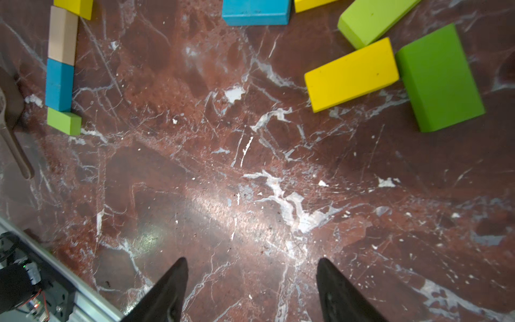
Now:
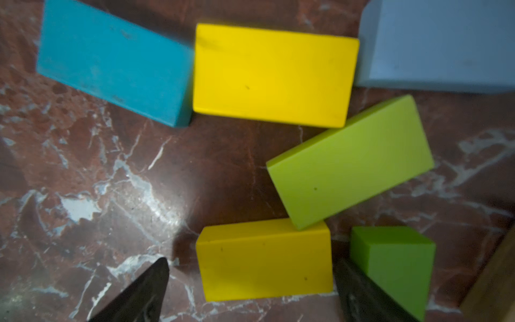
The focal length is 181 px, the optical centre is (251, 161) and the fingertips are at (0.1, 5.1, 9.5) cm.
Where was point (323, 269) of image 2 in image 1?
[388, 63]
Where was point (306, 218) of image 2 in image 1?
[370, 34]
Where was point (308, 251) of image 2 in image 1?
[376, 55]
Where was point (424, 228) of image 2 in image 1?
[469, 26]
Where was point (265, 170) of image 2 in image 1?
[337, 31]
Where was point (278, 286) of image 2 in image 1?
[360, 85]
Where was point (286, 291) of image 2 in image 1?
[366, 87]
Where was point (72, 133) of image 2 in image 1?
[229, 53]
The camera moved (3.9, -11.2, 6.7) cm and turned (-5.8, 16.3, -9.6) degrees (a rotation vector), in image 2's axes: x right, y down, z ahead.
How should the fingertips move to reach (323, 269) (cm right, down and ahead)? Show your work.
In image 1: (388, 63)
Lens distortion: small, but non-square pixels can throw off triangulation
Depth ≈ 8.2 cm
Right of the camera ≈ 3.3 cm
Down from the camera ≈ 4.5 cm
Offset = (right, down, depth) - fingertips = (3.3, 4.5, 8.2) - (0.1, 5.1, 9.5) = (3.2, -0.6, -1.3) cm
Is that point where the fingertips would close? maybe
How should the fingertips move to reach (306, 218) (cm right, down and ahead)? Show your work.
In image 1: (370, 34)
Lens distortion: small, but non-square pixels can throw off triangulation
Depth ≈ 7.8 cm
Right of the camera ≈ 2.4 cm
Down from the camera ≈ 2.3 cm
Offset = (right, down, depth) - fingertips = (2.4, 2.3, 7.8) - (0.1, 5.1, 9.5) = (2.3, -2.8, -1.7) cm
Is that point where the fingertips would close? no
